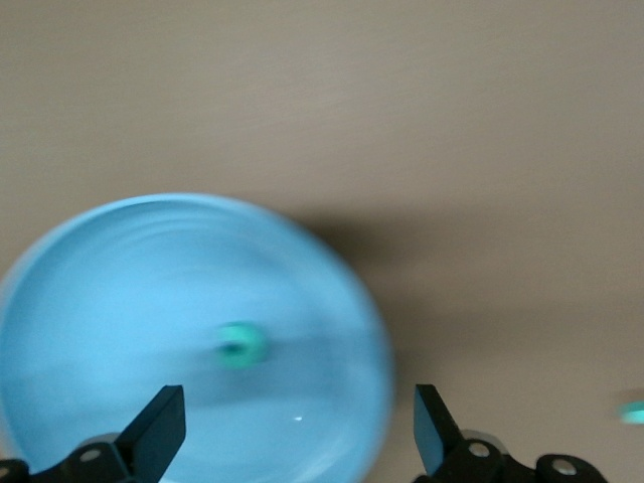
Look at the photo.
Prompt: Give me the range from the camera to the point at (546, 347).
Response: About 22.0cm.

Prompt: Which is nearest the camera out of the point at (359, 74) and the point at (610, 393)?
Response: The point at (359, 74).

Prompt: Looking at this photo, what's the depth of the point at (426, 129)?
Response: About 19.6cm.

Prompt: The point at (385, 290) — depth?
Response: About 21.2cm.

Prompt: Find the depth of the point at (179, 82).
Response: About 18.8cm.

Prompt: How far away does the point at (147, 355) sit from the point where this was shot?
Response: About 21.1cm.

